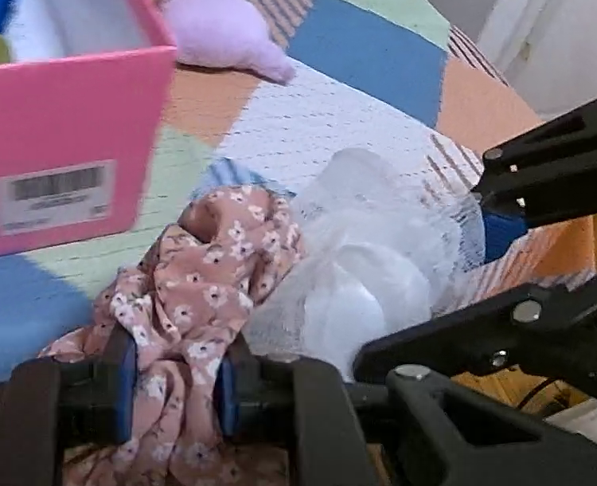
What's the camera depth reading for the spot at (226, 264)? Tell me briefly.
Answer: Maybe 5.9in.
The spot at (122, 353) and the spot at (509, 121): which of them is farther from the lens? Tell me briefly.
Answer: The spot at (509, 121) is further.
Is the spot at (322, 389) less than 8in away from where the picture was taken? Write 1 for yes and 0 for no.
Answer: 1
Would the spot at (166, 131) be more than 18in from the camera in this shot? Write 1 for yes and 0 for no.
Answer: 0
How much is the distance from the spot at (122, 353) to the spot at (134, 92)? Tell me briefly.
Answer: Straight line: 4.8in.
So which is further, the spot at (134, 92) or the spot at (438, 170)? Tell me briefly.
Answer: Probably the spot at (438, 170).
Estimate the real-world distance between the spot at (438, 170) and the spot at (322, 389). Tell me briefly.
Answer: Estimated: 12.6in.
